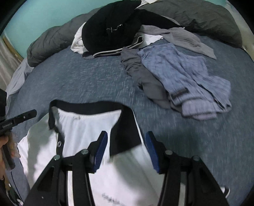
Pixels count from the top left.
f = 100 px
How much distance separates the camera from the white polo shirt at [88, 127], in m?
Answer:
about 0.190 m
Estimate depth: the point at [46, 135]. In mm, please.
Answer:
about 202 mm
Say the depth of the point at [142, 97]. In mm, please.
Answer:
about 213 mm
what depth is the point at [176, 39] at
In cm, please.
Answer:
about 30.1 cm
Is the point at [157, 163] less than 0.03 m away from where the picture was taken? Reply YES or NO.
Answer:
NO
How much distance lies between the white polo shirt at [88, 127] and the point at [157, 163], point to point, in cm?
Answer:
about 16.1 cm
